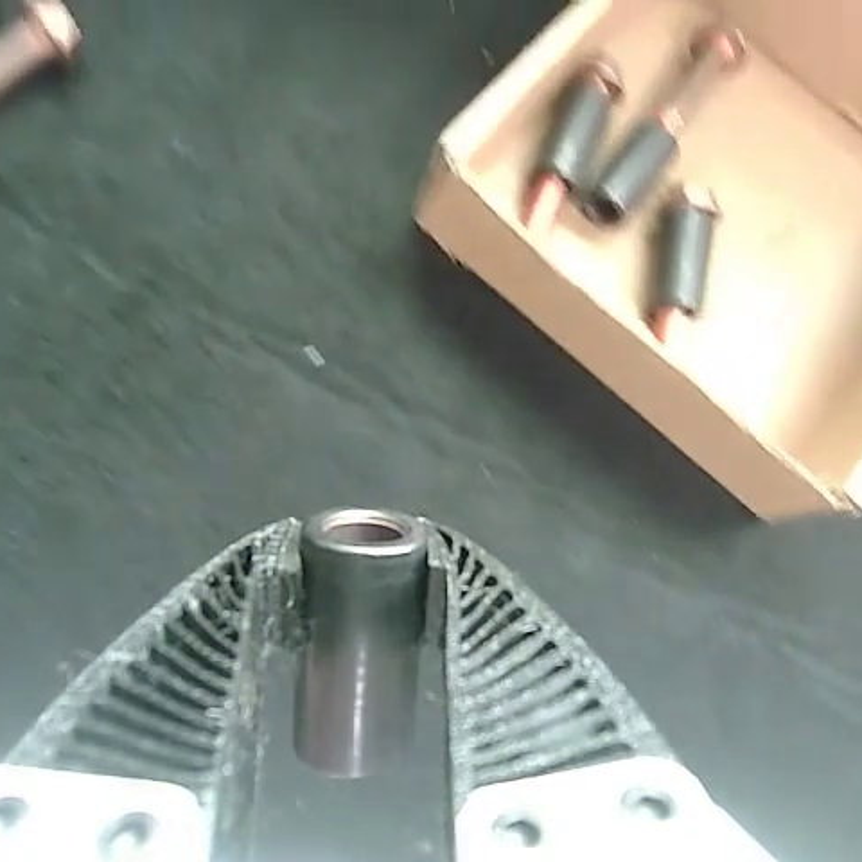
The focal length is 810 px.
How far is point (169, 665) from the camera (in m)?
0.097
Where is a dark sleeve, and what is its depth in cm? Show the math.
Position in the image: (356, 667)
Opposite edges: (359, 777), (367, 511)
Size in the image = √((367 − 359)² + (777 − 511)²) = 266 px
Real size ≈ 4.0 cm
Depth = focal length × real size ÷ size in the image = 810 × 4.0 ÷ 266 = 12.2 cm
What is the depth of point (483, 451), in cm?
26.9
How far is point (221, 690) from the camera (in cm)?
9.5
